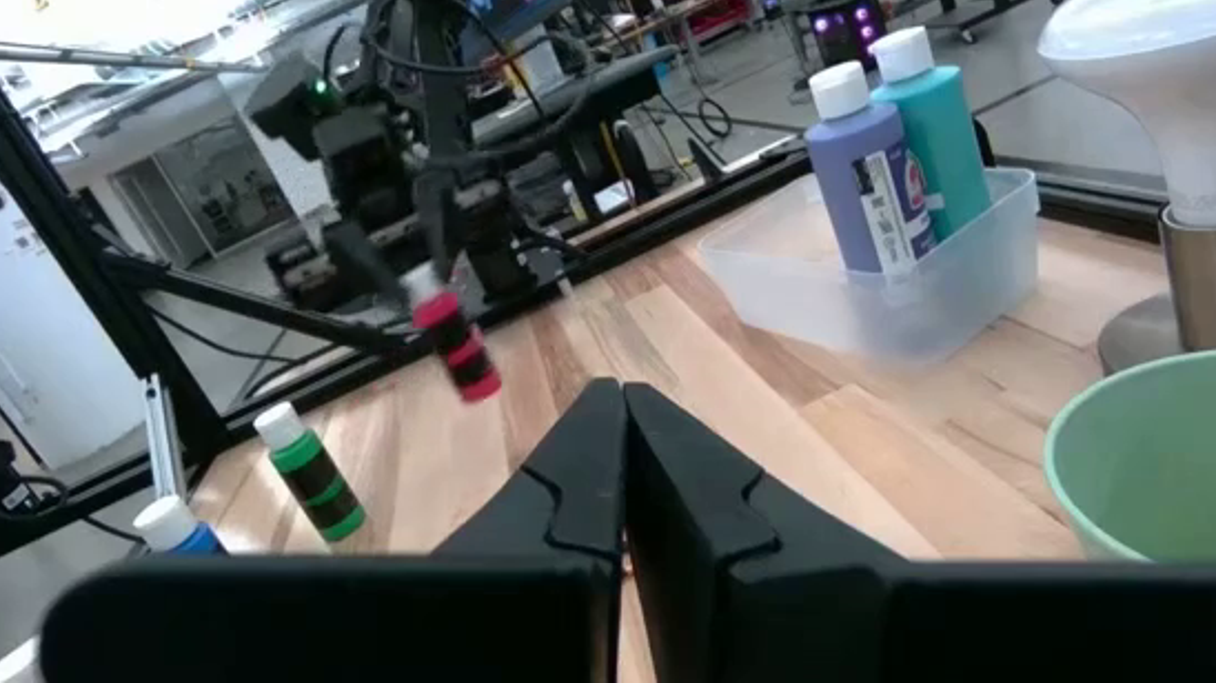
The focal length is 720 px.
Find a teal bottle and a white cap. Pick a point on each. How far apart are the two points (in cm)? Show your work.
Teal bottle: pixel (921, 87), depth ≈ 38.3 cm
White cap: pixel (902, 49), depth ≈ 39.3 cm
Gap across the image ≈ 2.4 cm
Depth gap = 39.3 - 38.3 = 1.0 cm
Total distance = √(gap across the image² + depth gap²) = √(2.4² + 1.0²) = 2.6 cm
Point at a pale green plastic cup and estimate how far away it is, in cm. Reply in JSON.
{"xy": [1154, 451], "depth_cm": 18.4}
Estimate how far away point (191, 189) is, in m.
4.358
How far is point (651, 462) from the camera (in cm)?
8.0
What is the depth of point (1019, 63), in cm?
355.0
